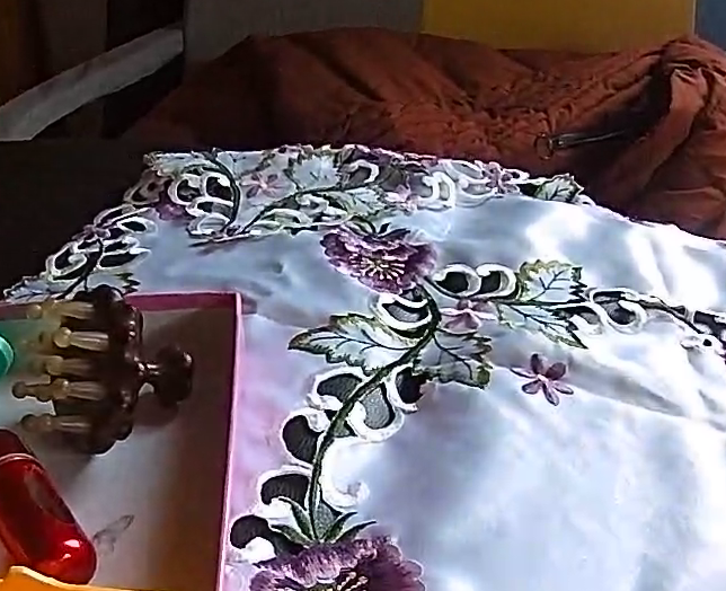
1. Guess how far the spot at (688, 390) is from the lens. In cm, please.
31.1 cm.
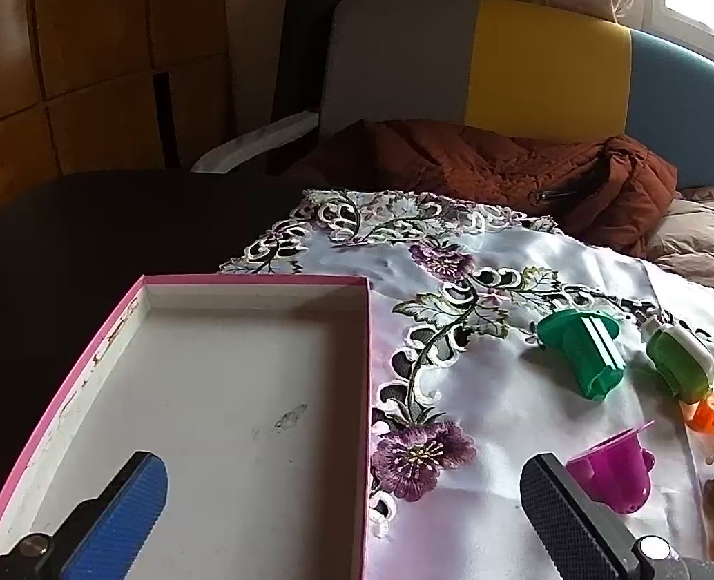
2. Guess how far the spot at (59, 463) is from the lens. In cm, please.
19.4 cm.
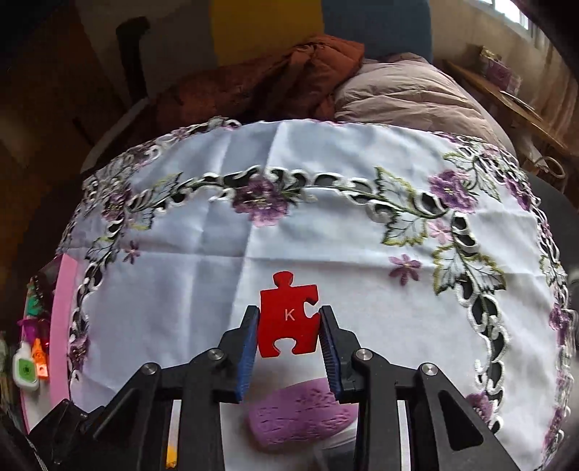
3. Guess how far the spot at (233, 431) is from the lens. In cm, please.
11.7 cm.
